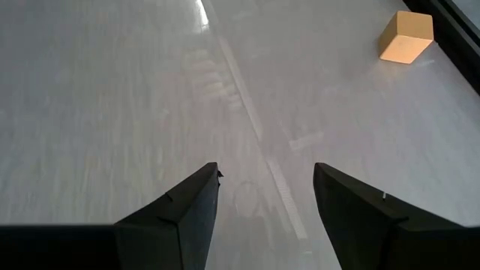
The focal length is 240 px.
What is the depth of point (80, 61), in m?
0.24
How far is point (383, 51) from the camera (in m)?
0.23
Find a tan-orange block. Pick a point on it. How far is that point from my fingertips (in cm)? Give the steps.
Where the fingertips would meet: pixel (262, 176), depth ≈ 10.9 cm
Tan-orange block: pixel (406, 37), depth ≈ 20.9 cm
Forward = object depth − fingertip depth = 20.9 − 10.9 = 10.0 cm
Right of the fingertips ≈ 13.4 cm
Down from the fingertips ≈ -10.3 cm
Distance = √(forward² + right² + down²) = √(10.0² + 13.4² + (-10.3)²) = 19.6 cm
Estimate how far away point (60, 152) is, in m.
0.21
